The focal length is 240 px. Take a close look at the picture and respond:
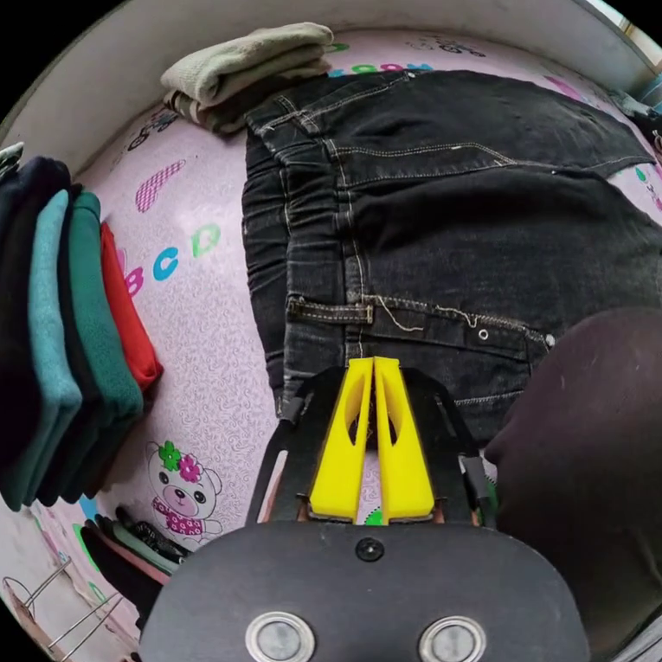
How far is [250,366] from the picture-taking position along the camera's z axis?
0.725 feet

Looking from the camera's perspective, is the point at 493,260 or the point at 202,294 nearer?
the point at 493,260

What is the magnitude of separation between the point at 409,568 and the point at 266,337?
19.8 centimetres

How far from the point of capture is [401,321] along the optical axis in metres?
0.190

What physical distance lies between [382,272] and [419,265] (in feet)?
0.110

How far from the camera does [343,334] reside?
0.644 ft

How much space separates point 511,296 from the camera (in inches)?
7.22

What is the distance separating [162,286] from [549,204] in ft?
1.496

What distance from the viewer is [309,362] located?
0.631ft

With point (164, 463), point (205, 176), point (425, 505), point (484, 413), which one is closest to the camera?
point (425, 505)

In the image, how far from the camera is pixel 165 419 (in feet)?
0.743

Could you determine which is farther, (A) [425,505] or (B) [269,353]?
(B) [269,353]

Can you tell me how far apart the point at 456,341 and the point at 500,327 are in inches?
1.75

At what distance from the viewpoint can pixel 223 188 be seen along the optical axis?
0.270 metres

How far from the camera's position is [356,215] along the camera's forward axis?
19.5 cm

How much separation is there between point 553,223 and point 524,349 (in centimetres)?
15.8

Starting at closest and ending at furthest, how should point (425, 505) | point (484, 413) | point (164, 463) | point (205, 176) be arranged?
point (425, 505) < point (484, 413) < point (164, 463) < point (205, 176)

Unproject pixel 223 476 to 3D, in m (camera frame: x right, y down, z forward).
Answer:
(-0.113, 0.141, 0.205)

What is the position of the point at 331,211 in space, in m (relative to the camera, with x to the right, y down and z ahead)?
(-0.001, -0.110, 0.213)

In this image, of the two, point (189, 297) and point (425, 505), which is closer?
point (425, 505)

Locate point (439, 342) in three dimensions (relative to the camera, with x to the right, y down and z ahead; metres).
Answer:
(0.088, 0.008, 0.185)

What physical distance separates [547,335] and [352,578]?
0.809ft

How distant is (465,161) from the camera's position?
0.705 feet
